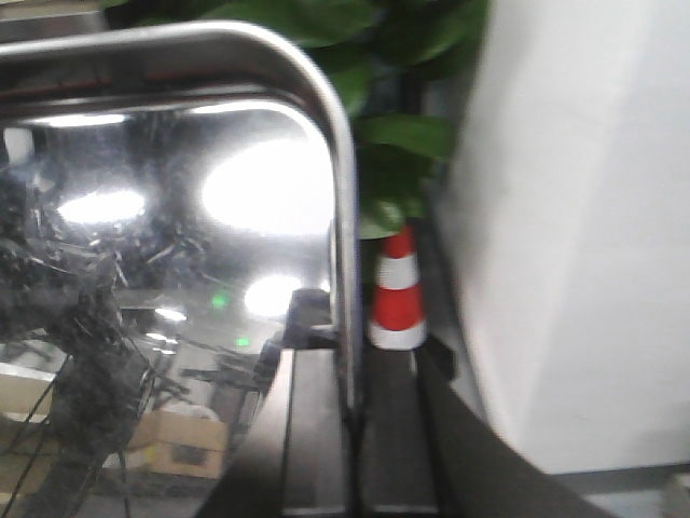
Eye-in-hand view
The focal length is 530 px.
Query: Could you estimate how far the surface at [43, 138] is from the camera in inches?
Result: 6.9 inches
Query: Could you estimate how far the surface at [231, 255] is from the camera in inches?
Result: 6.8 inches
Query: Could you estimate how far the surface at [33, 259] is from the camera in inches?
Result: 7.0 inches
Query: Could you estimate how far the surface at [357, 382] is from the camera in inches?
Result: 4.2 inches
Query: Could you estimate how far the surface at [290, 404] is from the camera in inches?
Result: 4.0 inches
Query: Could you estimate how far the surface at [357, 387] is from the camera in inches?
Result: 4.1 inches
